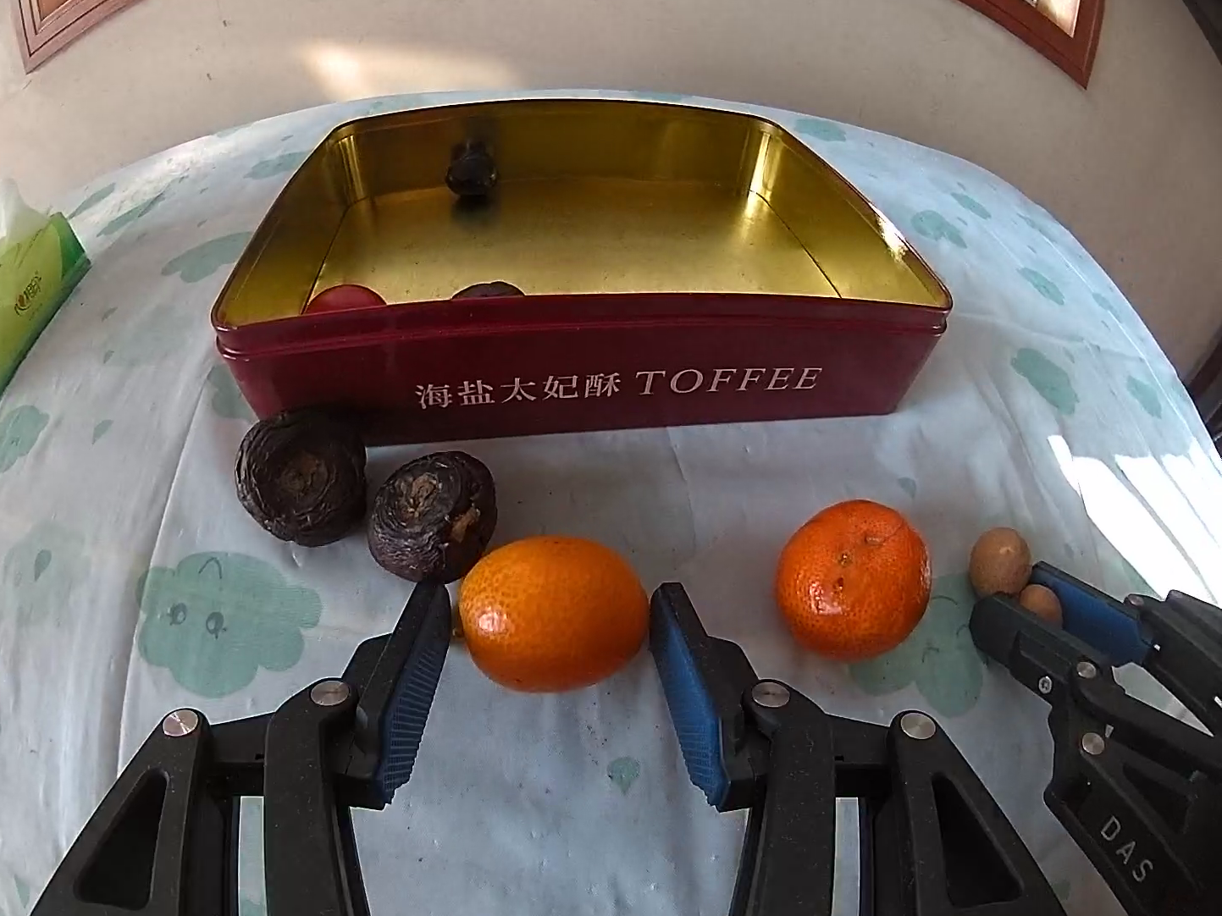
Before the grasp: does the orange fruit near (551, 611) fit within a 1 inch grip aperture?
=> nope
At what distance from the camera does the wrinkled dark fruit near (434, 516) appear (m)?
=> Close to 0.118 metres.
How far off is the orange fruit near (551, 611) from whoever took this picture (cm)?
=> Roughly 9.7 centimetres.
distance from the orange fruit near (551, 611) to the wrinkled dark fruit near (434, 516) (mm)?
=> That's roughly 38 millimetres.
